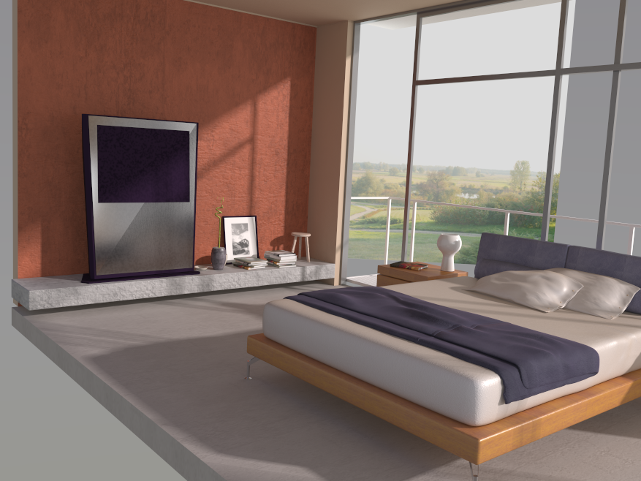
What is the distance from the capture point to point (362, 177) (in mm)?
24629

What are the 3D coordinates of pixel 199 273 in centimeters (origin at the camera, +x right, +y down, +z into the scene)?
(-127, 35, 683)

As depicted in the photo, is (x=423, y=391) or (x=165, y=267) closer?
(x=423, y=391)

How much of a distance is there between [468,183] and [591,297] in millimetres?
20541

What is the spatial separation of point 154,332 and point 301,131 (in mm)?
3484

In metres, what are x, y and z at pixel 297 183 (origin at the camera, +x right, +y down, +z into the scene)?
(-0.28, -0.72, 8.11)

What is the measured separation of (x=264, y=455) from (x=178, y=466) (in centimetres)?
50

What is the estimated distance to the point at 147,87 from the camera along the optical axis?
6.69 meters

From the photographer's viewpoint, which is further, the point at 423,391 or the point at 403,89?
the point at 403,89

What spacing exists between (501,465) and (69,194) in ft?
15.6

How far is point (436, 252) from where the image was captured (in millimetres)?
25007

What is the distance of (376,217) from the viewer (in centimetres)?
2483

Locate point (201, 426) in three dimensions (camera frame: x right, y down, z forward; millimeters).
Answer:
(-684, 1067, 3732)

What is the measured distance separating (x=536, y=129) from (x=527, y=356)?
22644mm

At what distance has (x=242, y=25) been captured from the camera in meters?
7.31

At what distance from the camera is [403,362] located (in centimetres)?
344

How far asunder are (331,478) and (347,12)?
5.37 m

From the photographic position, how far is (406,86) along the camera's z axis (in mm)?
24182

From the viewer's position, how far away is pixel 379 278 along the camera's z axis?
616 cm

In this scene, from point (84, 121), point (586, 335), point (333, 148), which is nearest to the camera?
point (586, 335)

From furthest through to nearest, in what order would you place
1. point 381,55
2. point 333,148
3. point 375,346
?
1. point 381,55
2. point 333,148
3. point 375,346

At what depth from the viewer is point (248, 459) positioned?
11.0 ft

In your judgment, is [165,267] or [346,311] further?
[165,267]
